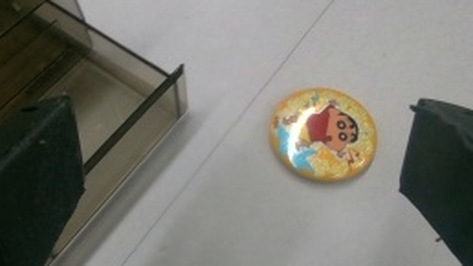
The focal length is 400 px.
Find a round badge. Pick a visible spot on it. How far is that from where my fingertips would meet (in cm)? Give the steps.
Where the fingertips would meet: at (234, 138), depth: about 10.8 cm
Round badge: at (323, 125), depth: about 16.4 cm
Forward = object depth - fingertip depth = 16.4 - 10.8 = 5.6 cm
Right of the fingertips: about 3.9 cm
Down from the fingertips: about -0.8 cm
Distance = sqrt(forward^2 + right^2 + down^2) = sqrt(5.6^2 + 3.9^2 + (-0.8)^2) = 6.9 cm
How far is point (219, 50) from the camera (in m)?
0.19
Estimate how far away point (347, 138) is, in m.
0.16
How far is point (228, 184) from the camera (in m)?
0.16
